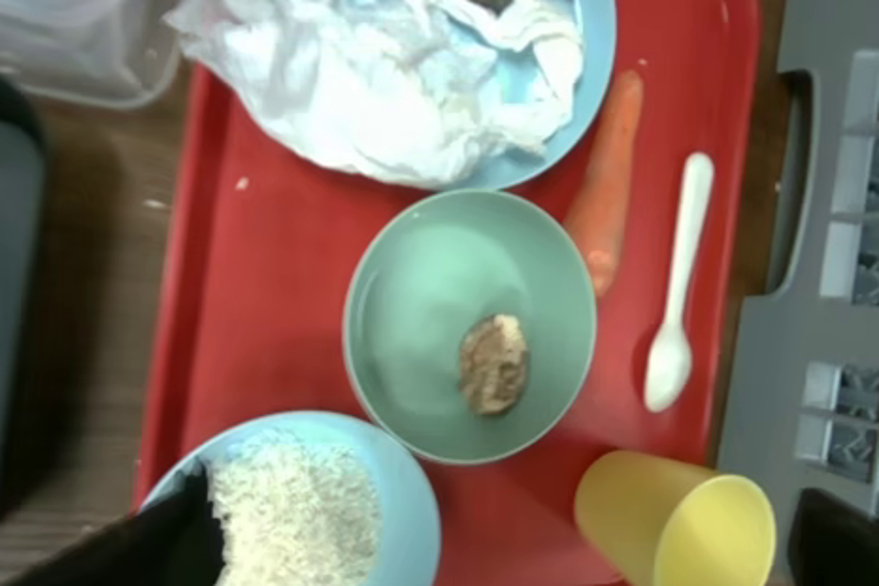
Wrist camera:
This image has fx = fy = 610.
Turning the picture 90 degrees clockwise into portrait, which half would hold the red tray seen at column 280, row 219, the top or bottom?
top
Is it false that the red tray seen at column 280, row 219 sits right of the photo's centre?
yes
